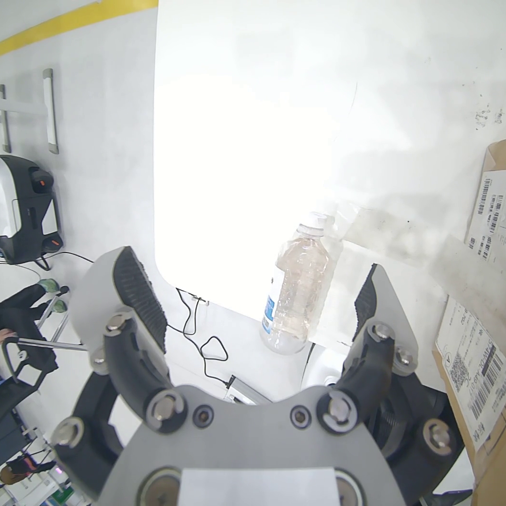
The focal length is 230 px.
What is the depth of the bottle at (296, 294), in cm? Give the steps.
True span ≈ 18.5 cm
Opposite edges: (282, 354), (316, 213)
Span in pixels = √((316 − 282)² + (354 − 213)²) = 145 px
Depth = focal length × true span / span in pixels = 230 × 18.5 / 145 = 29.3 cm
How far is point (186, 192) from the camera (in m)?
0.355
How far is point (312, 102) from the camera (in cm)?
25.2
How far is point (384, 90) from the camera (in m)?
0.223
